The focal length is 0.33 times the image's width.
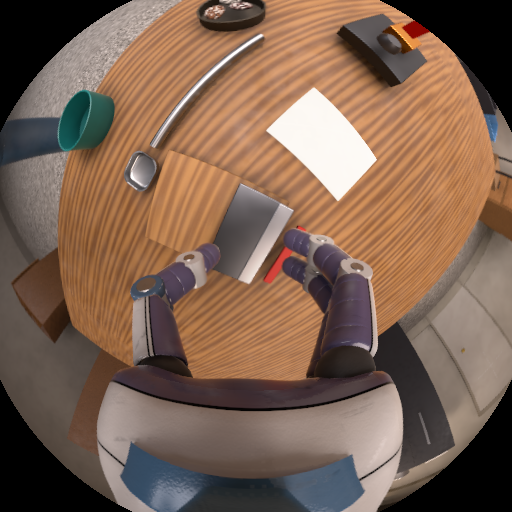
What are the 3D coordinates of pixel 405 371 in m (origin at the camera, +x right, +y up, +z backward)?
(1.852, -1.431, -1.184)

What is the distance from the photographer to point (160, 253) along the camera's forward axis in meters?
0.258

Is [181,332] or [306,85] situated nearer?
[306,85]

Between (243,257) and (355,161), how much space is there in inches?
8.49

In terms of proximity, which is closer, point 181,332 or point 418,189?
point 418,189

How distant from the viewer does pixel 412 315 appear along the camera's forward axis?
1.748 metres

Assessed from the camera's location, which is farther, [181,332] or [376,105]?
[181,332]

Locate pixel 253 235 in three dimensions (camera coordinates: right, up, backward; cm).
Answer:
(-0.3, 2.7, -22.3)

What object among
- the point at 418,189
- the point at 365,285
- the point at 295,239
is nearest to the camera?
the point at 365,285

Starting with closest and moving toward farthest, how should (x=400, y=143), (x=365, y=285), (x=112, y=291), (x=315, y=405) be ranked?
(x=315, y=405) < (x=365, y=285) < (x=400, y=143) < (x=112, y=291)

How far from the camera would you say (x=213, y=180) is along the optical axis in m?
0.200

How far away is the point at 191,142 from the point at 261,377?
0.686 meters

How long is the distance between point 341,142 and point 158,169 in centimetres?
25.3

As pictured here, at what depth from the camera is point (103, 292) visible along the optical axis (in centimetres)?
30.6

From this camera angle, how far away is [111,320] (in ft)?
1.189

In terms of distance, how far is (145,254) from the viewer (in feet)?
0.845

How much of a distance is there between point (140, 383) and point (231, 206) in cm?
20.0

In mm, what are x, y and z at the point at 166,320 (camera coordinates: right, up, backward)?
(-38, -27, -62)

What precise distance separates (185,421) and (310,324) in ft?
1.267

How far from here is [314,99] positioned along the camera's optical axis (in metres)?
0.148

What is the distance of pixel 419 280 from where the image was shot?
31.6 cm

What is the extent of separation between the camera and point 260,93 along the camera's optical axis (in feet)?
0.487

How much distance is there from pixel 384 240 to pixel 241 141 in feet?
0.955
